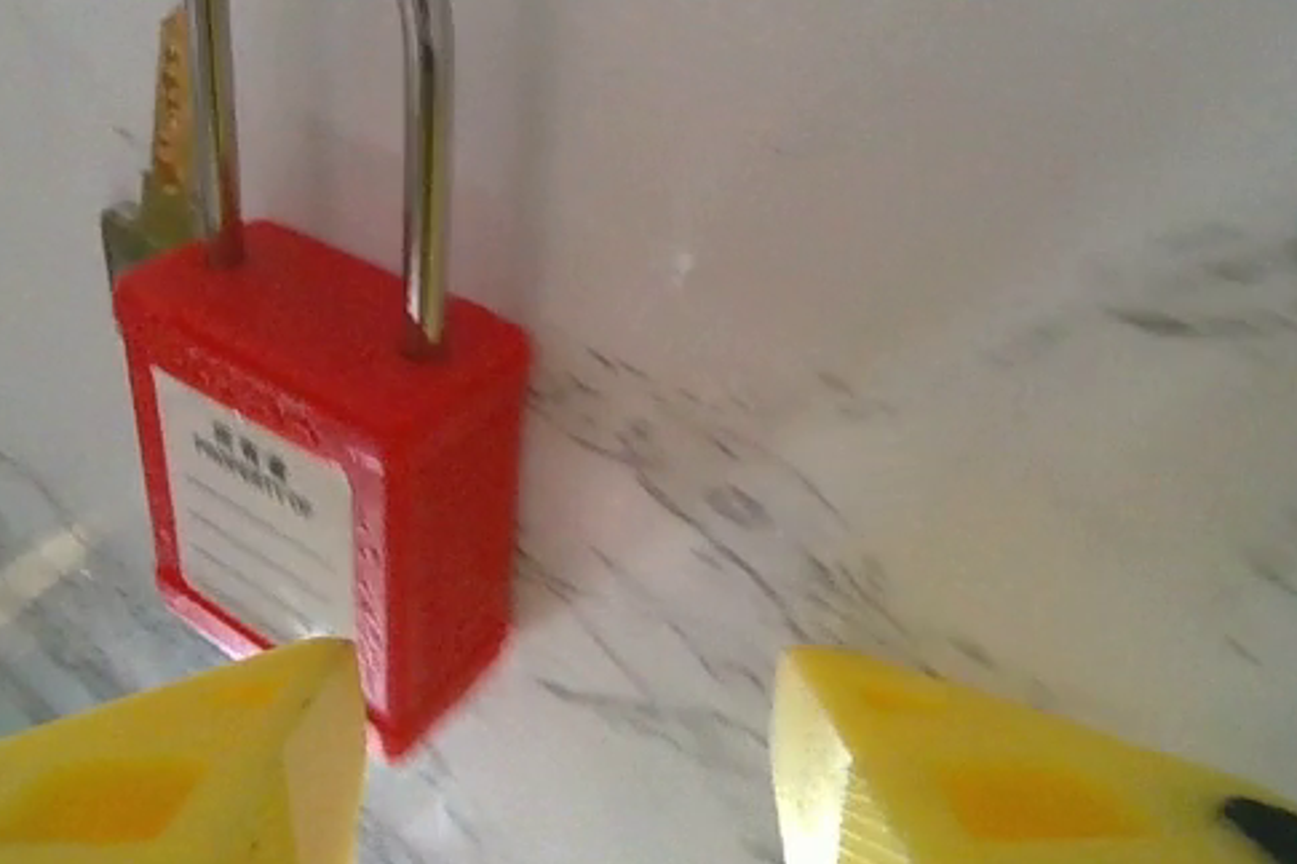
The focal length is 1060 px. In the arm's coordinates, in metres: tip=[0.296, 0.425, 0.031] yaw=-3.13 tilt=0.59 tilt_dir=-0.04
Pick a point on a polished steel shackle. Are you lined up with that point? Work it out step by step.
Polished steel shackle: at (311, 14)
Going straight down, the gripper lands at: (659, 595)
Offset right in the image ≈ -0.039 m
Offset up in the image ≈ 0.054 m
Image right, in the arm's axes = (cos(yaw), sin(yaw)) = (cos(-3.13), sin(-3.13)) = (-1.000, -0.012)
Image up, in the arm's axes = (-sin(yaw), cos(yaw)) = (0.012, -1.000)
Move = offset right * image right + offset up * image up = -0.039 * (-1.000, -0.012) + 0.054 * (0.012, -1.000) = (0.040, -0.054) m
Target = tip + move = (0.296, 0.425) + (0.040, -0.054) = (0.336, 0.371) m
Length of the move = sqrt(0.040^2 + (-0.054)^2) = 0.067 m
Lined up (within 0.02 m)? 0.067 >= 0.02, so no
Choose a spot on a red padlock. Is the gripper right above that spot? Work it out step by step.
Red padlock: at (322, 469)
Going straight down, the gripper lands at: (659, 595)
Offset right in the image ≈ -0.024 m
Offset up in the image ≈ 0.017 m
Image right, in the arm's axes = (cos(yaw), sin(yaw)) = (cos(-3.13), sin(-3.13)) = (-1.000, -0.012)
Image up, in the arm's axes = (-sin(yaw), cos(yaw)) = (0.012, -1.000)
Move = offset right * image right + offset up * image up = -0.024 * (-1.000, -0.012) + 0.017 * (0.012, -1.000) = (0.024, -0.017) m
Target = tip + move = (0.296, 0.425) + (0.024, -0.017) = (0.320, 0.408) m
Length of the move = sqrt(0.024^2 + (-0.017)^2) = 0.029 m
Lined up (within 0.02 m)? 0.029 >= 0.02, so no
